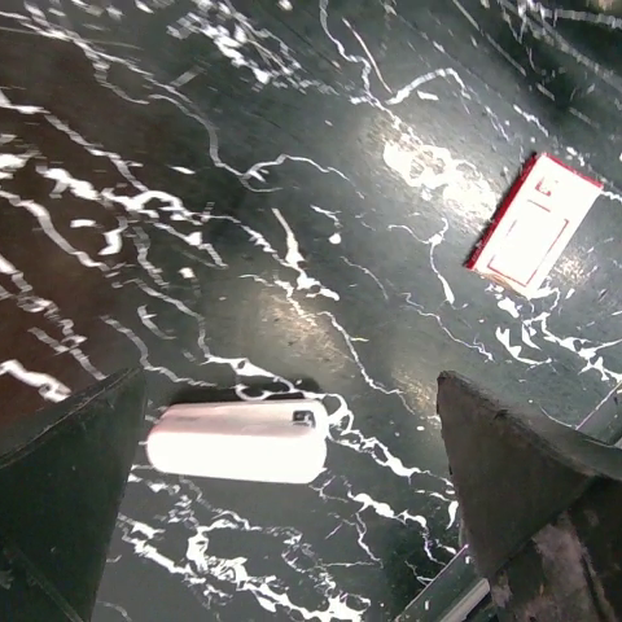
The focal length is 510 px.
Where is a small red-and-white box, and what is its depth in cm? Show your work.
Pixel: (547, 204)
Edge pixels: (500, 282), (569, 168)
Apparent span = sqrt((569 - 500)^2 + (282 - 168)^2) = 133 px
Physical span ≈ 7.0 cm
Depth = focal length * physical span / apparent span = 510 * 7.0 / 133 = 26.8 cm
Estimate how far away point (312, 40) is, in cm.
26.7
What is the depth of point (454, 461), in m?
0.133
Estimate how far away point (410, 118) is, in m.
0.275
